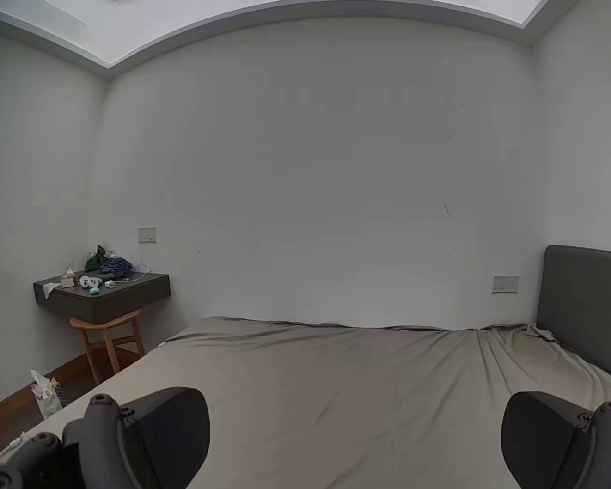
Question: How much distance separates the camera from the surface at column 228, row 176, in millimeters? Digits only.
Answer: 1426

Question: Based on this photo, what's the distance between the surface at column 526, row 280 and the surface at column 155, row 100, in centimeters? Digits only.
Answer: 266.0

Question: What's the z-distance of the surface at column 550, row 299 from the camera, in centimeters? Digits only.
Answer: 95.2

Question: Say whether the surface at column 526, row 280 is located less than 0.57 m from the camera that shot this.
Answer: no

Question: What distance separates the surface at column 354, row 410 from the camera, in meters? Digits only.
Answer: 0.655

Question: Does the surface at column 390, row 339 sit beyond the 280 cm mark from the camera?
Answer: no

